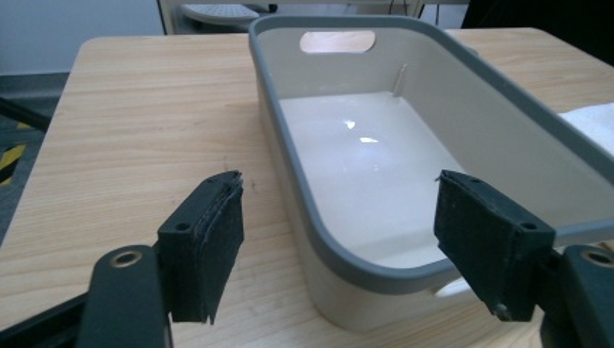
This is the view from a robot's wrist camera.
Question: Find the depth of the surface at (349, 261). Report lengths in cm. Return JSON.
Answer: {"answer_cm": 12.2}

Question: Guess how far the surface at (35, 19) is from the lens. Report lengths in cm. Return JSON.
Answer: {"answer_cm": 108.0}

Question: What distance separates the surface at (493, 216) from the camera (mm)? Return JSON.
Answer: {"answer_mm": 76}

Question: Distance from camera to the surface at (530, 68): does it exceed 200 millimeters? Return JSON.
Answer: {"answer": true}

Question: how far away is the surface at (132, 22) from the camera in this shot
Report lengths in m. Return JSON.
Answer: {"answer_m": 1.184}

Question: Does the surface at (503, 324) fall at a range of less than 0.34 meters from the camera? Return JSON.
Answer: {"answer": true}

